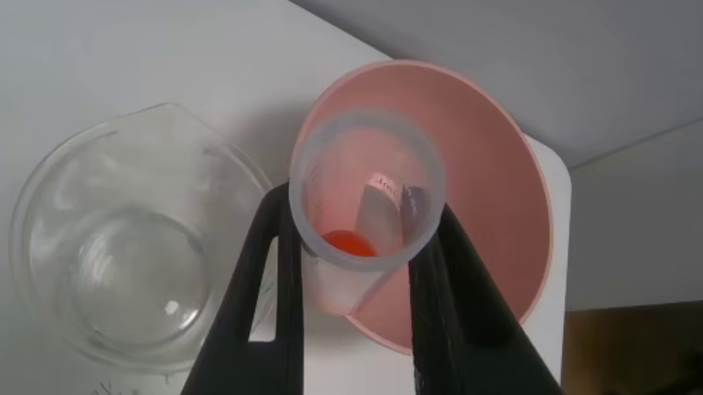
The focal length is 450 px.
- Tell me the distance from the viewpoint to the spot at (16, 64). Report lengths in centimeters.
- 21.9cm
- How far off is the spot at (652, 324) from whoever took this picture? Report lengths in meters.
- 1.161m
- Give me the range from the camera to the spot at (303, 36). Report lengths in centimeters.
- 30.9cm
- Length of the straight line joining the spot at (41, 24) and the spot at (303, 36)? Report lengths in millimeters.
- 154mm
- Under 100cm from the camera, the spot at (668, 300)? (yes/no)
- yes
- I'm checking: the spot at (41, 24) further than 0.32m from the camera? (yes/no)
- no
